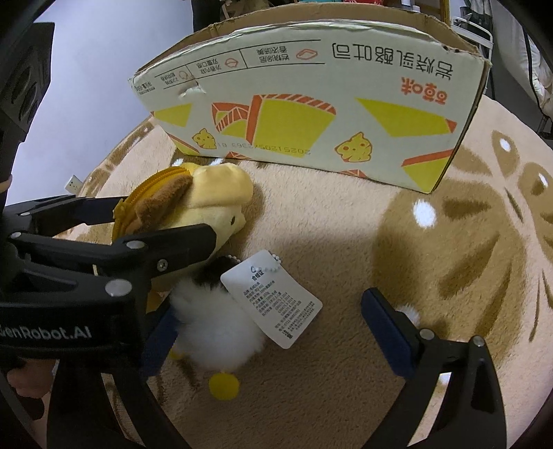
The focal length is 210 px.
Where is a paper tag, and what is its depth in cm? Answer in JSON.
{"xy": [275, 301], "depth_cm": 11.1}
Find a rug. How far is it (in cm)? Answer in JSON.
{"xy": [375, 237], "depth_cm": 12.7}
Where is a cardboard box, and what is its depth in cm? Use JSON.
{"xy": [377, 97], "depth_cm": 8.3}
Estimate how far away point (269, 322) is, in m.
0.102
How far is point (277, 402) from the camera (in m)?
0.094
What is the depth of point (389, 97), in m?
0.079
